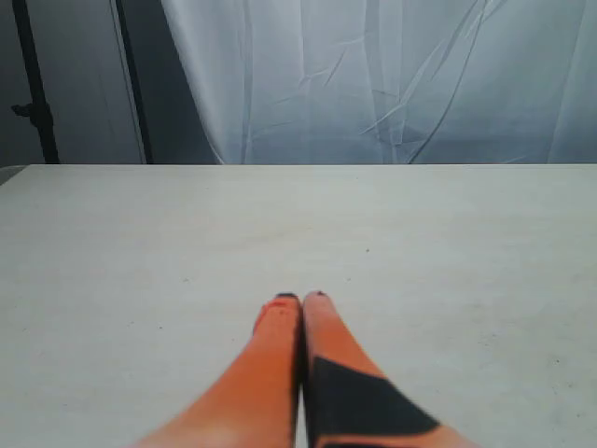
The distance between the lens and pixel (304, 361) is 10.3 cm.
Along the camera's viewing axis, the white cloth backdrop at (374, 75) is 71.9 cm out.
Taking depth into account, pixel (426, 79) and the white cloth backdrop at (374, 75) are 8.2 cm apart.
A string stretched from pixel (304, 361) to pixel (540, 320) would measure 36.6 cm.
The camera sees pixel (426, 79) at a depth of 72.1 cm.
